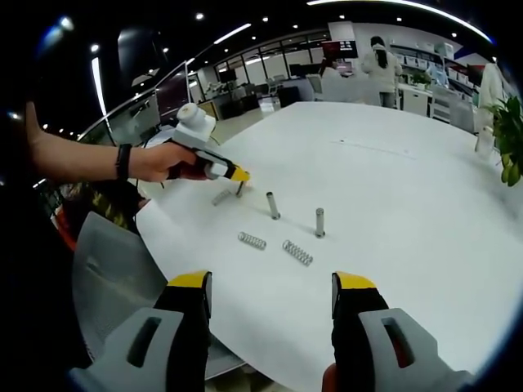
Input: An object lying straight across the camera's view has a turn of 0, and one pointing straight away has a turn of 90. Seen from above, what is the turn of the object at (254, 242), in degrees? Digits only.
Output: 35
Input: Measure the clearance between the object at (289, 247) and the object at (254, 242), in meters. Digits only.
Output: 0.031
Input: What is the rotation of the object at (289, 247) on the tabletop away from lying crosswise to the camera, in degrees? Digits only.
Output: 51
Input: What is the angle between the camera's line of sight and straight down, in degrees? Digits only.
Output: 52
